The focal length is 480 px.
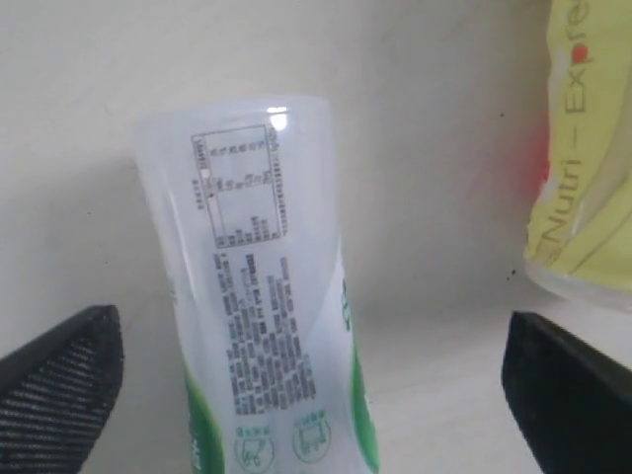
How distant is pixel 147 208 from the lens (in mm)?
200

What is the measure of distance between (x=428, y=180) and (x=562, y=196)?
57mm

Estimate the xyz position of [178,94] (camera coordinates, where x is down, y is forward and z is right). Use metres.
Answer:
(-0.048, 0.193, -0.054)

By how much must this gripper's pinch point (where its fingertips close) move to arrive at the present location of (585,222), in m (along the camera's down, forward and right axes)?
(-0.030, 0.011, 0.071)

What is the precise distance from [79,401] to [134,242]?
0.361ft

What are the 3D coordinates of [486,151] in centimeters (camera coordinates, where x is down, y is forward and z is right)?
(-2.4, 18.4, 6.5)

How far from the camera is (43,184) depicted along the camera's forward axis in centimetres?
20.2

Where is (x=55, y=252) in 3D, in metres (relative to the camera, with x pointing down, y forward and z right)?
(0.016, 0.206, -0.109)

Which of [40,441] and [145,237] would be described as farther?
[145,237]

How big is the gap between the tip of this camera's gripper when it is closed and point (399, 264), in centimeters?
8.2

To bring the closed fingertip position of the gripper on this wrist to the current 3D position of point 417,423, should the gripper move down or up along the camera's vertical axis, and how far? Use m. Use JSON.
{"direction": "down", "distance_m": 0.054}

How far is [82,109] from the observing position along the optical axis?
0.197 m

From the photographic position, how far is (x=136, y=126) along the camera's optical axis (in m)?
0.188

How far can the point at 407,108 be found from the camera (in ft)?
0.606

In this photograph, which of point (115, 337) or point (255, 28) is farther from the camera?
point (255, 28)

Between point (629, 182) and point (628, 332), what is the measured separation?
0.093m

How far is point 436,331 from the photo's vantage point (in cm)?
19.6

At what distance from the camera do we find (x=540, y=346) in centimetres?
10.4

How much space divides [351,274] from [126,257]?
0.308ft

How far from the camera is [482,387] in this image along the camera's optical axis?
0.196m

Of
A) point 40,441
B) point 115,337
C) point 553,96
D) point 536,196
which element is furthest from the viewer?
point 536,196

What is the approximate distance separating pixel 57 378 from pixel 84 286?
12.6cm

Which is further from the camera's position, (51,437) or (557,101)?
(557,101)

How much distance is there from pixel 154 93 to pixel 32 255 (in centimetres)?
8.7

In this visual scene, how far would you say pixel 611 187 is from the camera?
0.128 meters

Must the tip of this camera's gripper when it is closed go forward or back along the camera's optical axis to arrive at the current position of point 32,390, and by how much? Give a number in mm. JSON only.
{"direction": "back", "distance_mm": 36}

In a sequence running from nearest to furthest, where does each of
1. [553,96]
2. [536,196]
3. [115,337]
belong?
[115,337] < [553,96] < [536,196]
